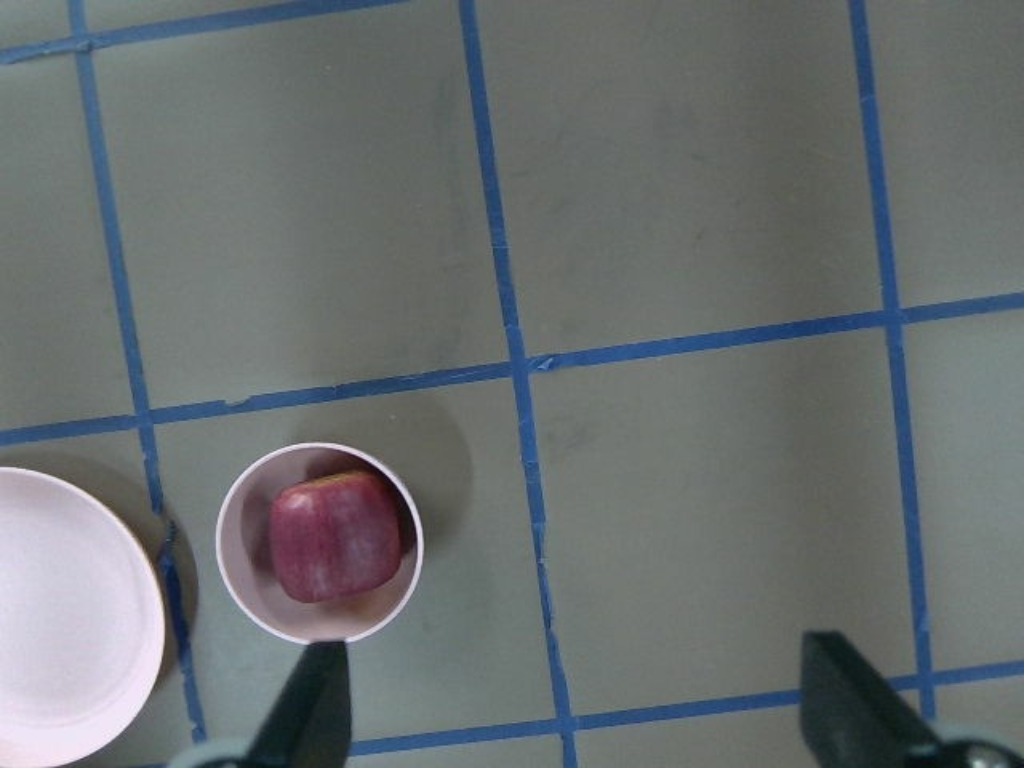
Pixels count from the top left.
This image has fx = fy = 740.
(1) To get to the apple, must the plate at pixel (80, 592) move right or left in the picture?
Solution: right
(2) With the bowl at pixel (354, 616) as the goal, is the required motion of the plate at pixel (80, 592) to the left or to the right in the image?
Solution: right
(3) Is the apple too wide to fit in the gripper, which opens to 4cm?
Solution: yes
